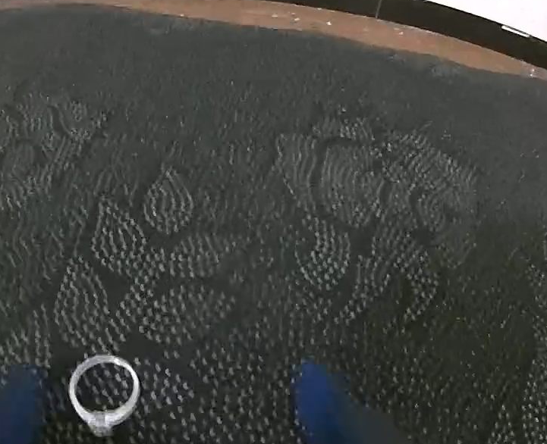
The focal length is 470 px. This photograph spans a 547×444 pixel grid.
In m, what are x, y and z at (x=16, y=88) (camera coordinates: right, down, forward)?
(-0.120, -0.067, 0.191)

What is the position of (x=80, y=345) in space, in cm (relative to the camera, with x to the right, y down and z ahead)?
(-5.3, 3.5, 11.8)

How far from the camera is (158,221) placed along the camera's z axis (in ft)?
0.495

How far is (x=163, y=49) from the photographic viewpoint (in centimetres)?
22.5

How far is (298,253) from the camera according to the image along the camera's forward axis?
15.2 cm

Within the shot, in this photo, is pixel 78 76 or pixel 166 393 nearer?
pixel 166 393

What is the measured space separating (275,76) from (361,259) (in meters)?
0.110

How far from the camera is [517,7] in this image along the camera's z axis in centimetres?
128.7

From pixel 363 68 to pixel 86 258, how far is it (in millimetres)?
178

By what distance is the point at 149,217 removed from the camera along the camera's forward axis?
0.498 ft

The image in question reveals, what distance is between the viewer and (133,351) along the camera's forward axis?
0.395 feet

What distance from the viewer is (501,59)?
4.534ft

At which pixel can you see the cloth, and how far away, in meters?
(244,229), 0.155 meters

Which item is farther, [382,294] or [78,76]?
[78,76]

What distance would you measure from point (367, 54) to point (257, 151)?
118mm

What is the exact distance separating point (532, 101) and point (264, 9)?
46.22 inches

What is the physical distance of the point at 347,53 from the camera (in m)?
0.250

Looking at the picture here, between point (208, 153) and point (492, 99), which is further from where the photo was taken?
point (492, 99)
